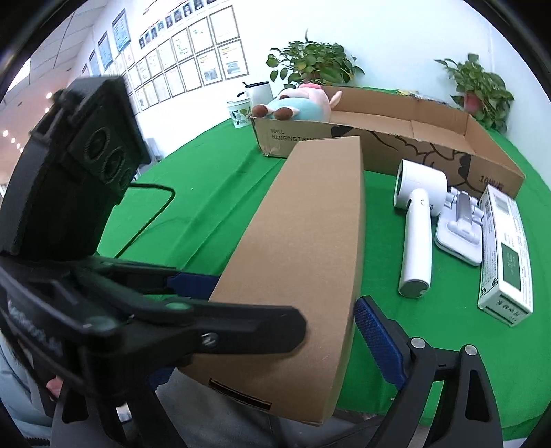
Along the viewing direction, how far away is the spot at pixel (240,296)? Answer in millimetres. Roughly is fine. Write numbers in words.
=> One hundred nineteen millimetres
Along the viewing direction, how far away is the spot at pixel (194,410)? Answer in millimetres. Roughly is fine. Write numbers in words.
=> One hundred twenty-six millimetres
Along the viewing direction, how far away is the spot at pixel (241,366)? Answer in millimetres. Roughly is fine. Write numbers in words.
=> Ninety-two millimetres
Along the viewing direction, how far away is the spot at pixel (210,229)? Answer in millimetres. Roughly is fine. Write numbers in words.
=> Two hundred seventy-four millimetres
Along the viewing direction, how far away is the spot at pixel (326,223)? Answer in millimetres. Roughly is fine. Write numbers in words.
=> One hundred forty-three millimetres
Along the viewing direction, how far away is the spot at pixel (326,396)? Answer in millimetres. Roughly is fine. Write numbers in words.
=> Seventy-four millimetres
